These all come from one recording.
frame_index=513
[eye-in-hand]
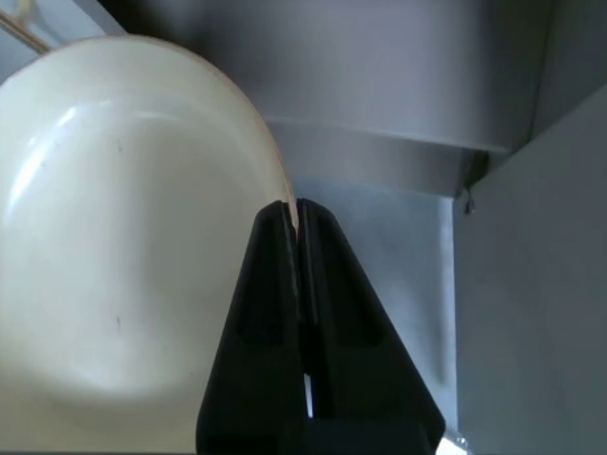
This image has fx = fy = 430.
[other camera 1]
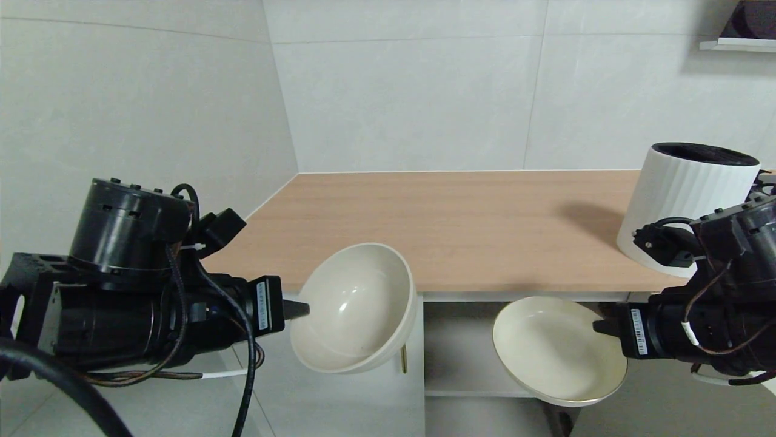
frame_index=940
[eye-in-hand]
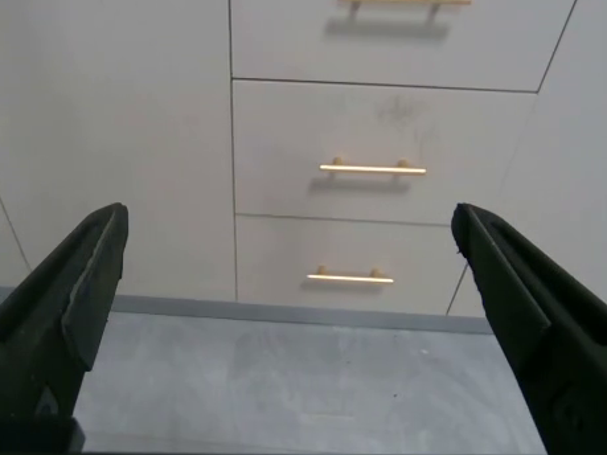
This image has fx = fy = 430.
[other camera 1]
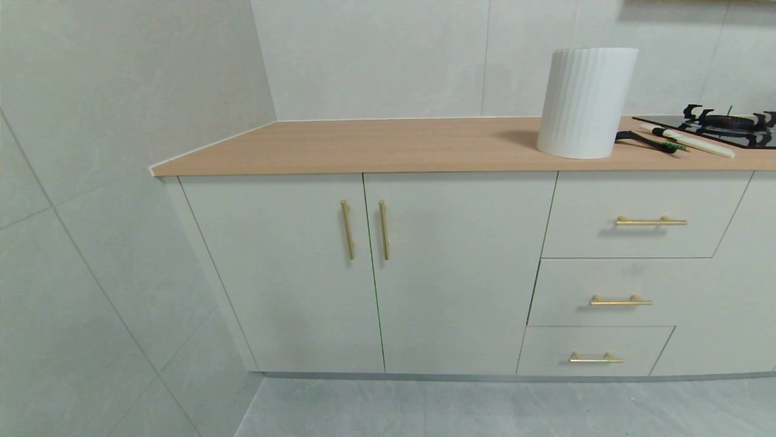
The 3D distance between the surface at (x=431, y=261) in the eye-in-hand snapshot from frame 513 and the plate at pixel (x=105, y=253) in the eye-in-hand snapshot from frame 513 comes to 31 inches.
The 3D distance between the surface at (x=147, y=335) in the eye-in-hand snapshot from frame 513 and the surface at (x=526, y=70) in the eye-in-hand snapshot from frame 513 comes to 20 inches.
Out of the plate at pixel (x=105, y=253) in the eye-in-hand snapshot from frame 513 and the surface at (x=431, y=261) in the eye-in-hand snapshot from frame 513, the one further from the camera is the surface at (x=431, y=261) in the eye-in-hand snapshot from frame 513.
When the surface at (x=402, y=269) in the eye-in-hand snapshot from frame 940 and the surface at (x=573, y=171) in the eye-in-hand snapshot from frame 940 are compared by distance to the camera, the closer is the surface at (x=573, y=171) in the eye-in-hand snapshot from frame 940.
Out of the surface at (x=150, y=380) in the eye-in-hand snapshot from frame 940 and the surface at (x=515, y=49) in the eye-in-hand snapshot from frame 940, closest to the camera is the surface at (x=515, y=49) in the eye-in-hand snapshot from frame 940.
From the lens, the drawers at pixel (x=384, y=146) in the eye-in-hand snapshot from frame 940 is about 24 inches away.
